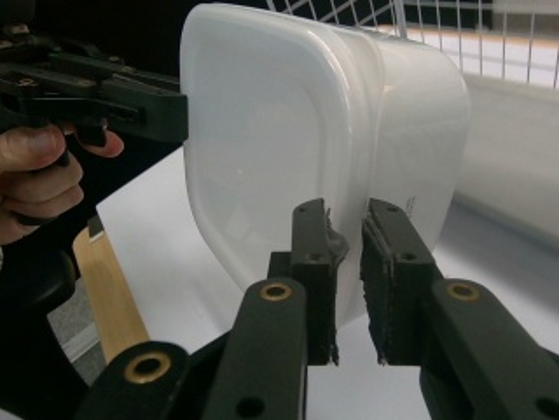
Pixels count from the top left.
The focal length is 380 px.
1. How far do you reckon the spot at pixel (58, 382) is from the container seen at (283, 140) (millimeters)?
About 461 millimeters.
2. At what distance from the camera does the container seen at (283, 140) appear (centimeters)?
Depth: 14.2 centimeters.
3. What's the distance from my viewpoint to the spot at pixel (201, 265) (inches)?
Maybe 14.6 inches.
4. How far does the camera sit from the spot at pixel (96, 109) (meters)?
Looks like 0.189 meters.
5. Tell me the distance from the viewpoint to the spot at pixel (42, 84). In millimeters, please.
The depth is 186 millimeters.
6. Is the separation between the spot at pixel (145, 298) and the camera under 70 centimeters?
yes
